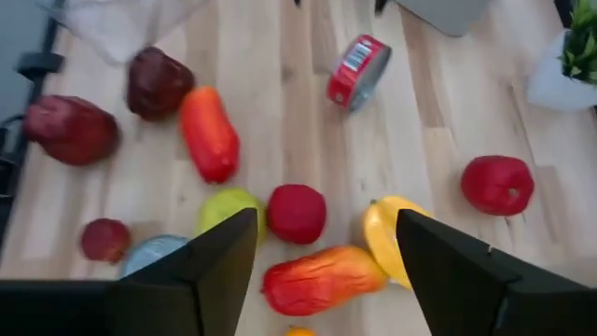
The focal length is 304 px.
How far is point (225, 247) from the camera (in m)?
0.07
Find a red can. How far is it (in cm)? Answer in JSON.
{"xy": [359, 67], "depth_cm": 31.3}
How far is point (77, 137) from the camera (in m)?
0.31
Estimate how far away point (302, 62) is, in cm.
41.5
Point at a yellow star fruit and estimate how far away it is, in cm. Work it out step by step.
Pixel: (385, 236)
Edge pixels: (382, 269), (401, 197)
Apparent size = √((401 - 382)² + (269 - 197)²) = 74 px
True size ≈ 7.3 cm
Distance = focal length · true size / apparent size = 304 · 7.3 / 74 = 30.0 cm
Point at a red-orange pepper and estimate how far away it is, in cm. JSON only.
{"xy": [322, 276], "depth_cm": 28.0}
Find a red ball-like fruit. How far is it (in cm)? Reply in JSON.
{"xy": [296, 214], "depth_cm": 29.2}
